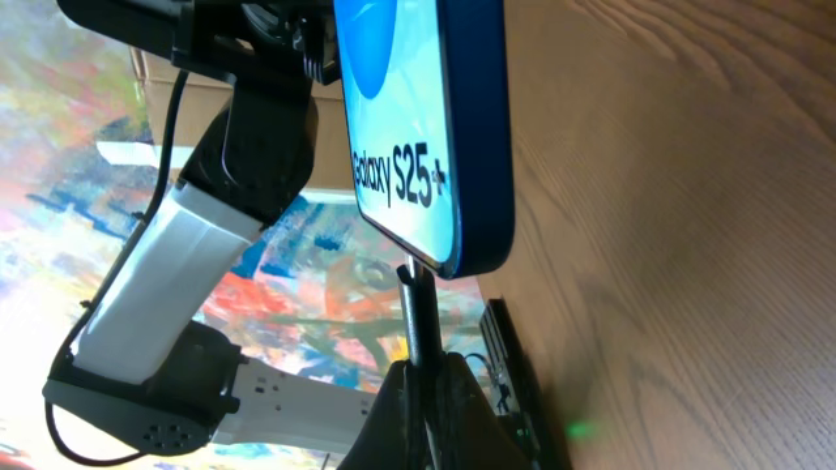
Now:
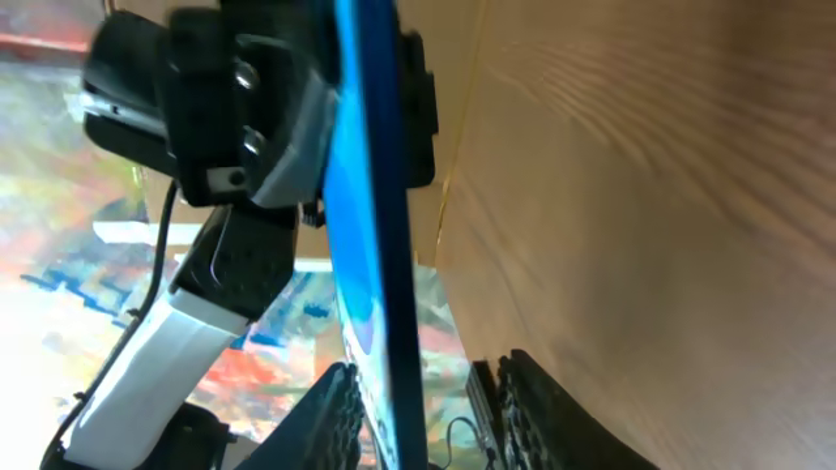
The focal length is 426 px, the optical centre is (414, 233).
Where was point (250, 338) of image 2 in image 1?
[260, 268]
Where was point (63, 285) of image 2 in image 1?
[71, 206]
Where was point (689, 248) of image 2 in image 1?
[765, 175]
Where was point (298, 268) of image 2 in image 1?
[309, 198]
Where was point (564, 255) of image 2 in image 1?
[603, 186]
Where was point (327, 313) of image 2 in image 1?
[338, 246]
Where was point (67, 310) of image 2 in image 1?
[76, 232]
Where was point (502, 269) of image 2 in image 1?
[526, 204]
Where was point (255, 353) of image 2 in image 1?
[265, 282]
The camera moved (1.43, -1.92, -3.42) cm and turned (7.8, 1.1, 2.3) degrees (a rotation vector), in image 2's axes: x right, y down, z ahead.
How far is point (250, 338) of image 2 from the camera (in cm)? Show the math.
Match in image 1: (260, 268)
Lens distortion: small
Corrected for the turn = (260, 268) rotated by (-7.8, -1.1, -2.3) degrees = (250, 334)
Parallax in y = 334 − 338 = -4 px, too small to triangulate
Depth ≈ 105.9 cm
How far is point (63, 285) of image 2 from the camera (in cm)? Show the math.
Match in image 1: (71, 206)
Lens distortion: small
Corrected for the turn = (71, 206) rotated by (-7.8, -1.1, -2.3) degrees = (57, 278)
Parallax in y = 278 − 285 = -7 px, too small to triangulate
Depth ≈ 90.8 cm
